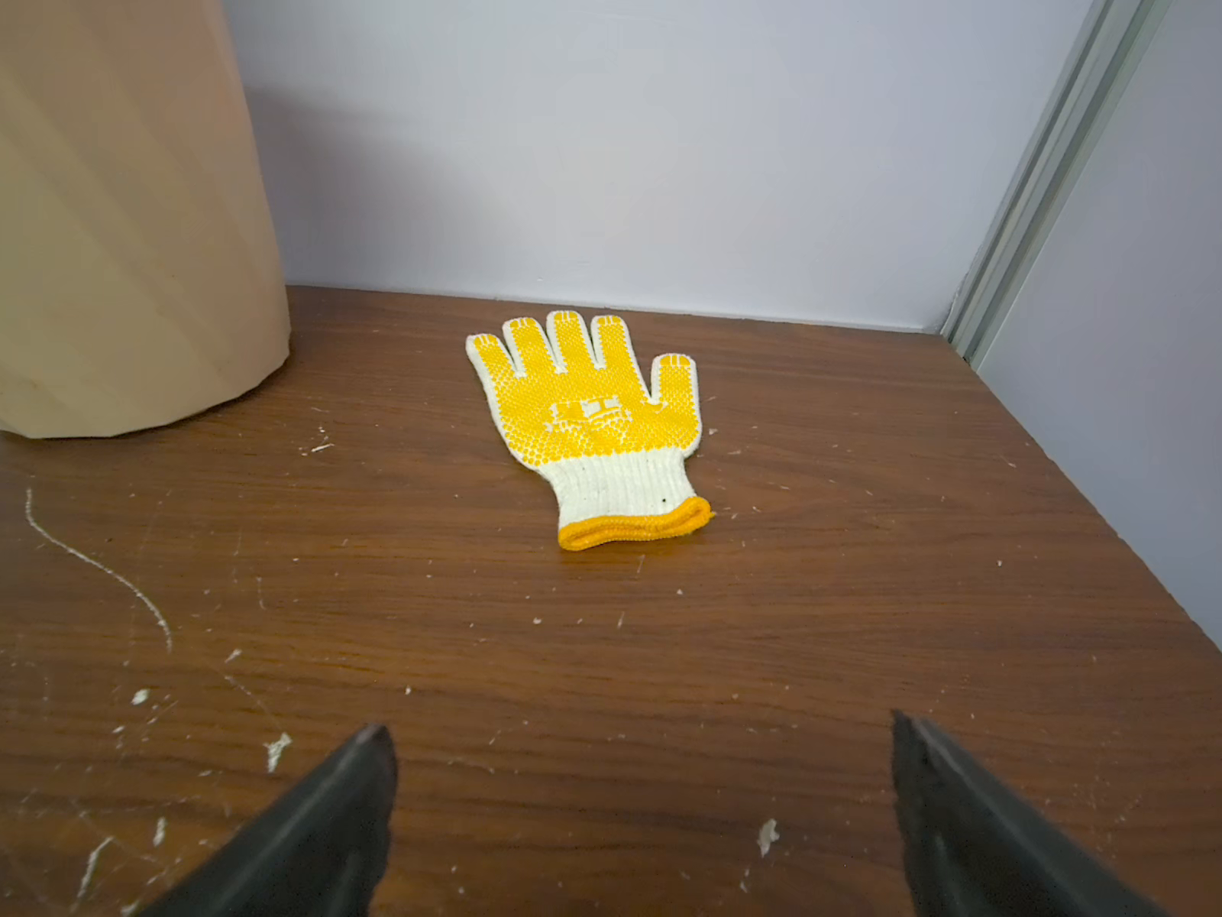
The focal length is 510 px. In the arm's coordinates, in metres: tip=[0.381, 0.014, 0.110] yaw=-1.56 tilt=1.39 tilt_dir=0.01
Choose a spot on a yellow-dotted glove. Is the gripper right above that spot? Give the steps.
Yellow-dotted glove: at (607, 437)
Going straight down, the gripper lands at: (620, 914)
Offset right in the image ≈ -0.011 m
Offset up in the image ≈ 0.199 m
Image right, in the arm's axes = (cos(yaw), sin(yaw)) = (cos(-1.56), sin(-1.56)) = (0.011, -1.000)
Image up, in the arm's axes = (-sin(yaw), cos(yaw)) = (1.000, 0.011)
Move = offset right * image right + offset up * image up = -0.011 * (0.011, -1.000) + 0.199 * (1.000, 0.011) = (0.199, 0.013) m
New position = tip + move = (0.381, 0.014) + (0.199, 0.013) = (0.580, 0.027) m
Length of the move = sqrt(0.199^2 + 0.013^2) = 0.199 m
Lined up (within 0.02 m)? 0.199 >= 0.02, so no
